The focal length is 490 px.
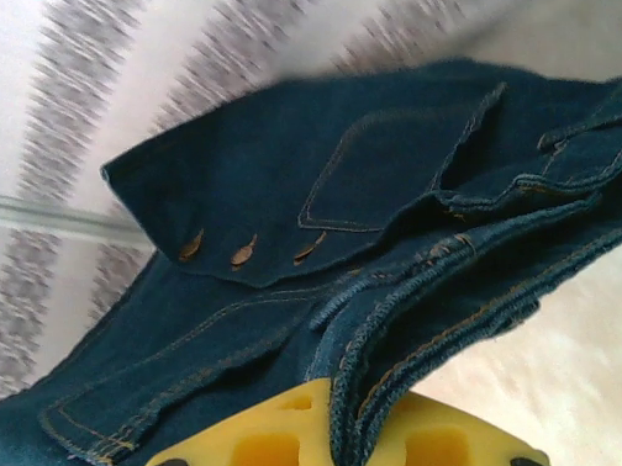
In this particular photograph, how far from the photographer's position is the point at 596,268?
0.342m

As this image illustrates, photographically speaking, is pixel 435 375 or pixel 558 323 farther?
pixel 435 375

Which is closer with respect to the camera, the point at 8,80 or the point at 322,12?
the point at 322,12

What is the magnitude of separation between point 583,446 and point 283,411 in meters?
0.339

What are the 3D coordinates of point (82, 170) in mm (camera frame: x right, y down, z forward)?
(-339, -93, 736)

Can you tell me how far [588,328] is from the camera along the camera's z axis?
1.115 feet

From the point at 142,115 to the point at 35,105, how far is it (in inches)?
4.87

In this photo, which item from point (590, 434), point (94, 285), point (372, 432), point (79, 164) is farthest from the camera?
point (94, 285)

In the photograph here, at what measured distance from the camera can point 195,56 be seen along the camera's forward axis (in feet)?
1.715

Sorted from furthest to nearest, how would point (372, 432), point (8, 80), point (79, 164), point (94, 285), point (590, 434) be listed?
point (94, 285)
point (79, 164)
point (8, 80)
point (590, 434)
point (372, 432)

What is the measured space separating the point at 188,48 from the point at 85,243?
1.624 feet

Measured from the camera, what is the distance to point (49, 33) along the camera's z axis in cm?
49.6

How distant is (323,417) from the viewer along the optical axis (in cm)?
7.6

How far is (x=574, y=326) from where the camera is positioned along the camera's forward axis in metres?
0.349

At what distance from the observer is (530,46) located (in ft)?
1.409

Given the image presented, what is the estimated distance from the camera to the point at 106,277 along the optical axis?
0.873m

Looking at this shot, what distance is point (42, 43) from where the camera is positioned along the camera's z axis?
0.508 m

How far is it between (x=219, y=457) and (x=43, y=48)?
56.5cm

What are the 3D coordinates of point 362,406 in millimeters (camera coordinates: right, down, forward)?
(8, 28, 77)

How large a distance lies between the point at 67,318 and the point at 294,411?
84.8 centimetres

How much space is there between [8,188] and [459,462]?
2.858 ft

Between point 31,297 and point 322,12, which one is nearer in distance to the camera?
point 322,12

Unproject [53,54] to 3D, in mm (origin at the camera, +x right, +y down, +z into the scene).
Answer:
(-272, -189, 523)
